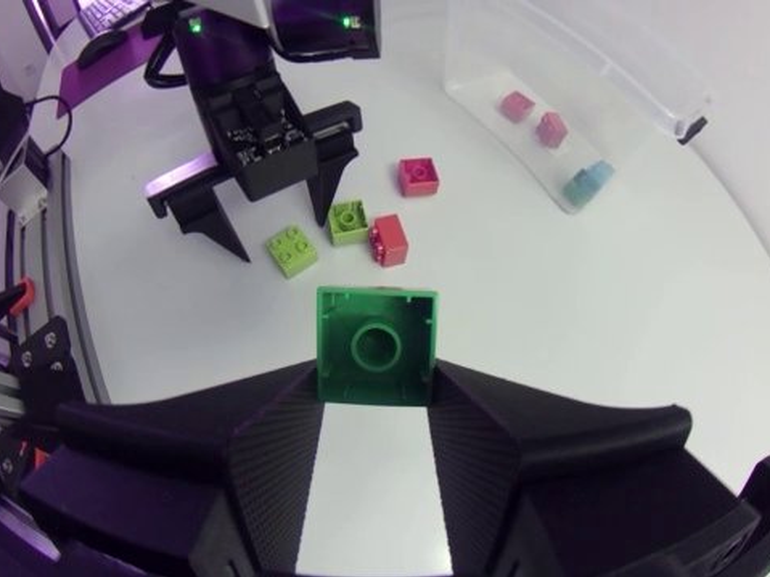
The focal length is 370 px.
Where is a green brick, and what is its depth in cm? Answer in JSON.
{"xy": [378, 322], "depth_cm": 9.5}
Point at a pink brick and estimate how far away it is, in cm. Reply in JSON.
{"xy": [552, 130], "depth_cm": 30.5}
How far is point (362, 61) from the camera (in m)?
0.44
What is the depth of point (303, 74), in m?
0.43
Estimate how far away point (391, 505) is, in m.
0.23
